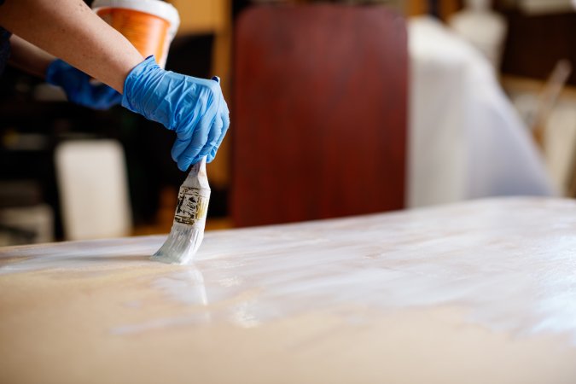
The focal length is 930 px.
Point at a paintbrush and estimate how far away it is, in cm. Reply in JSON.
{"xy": [188, 218], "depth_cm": 105.5}
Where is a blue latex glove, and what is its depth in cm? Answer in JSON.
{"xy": [179, 109], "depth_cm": 106.0}
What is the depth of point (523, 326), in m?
0.876
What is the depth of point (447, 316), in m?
0.895
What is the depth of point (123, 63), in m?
1.042
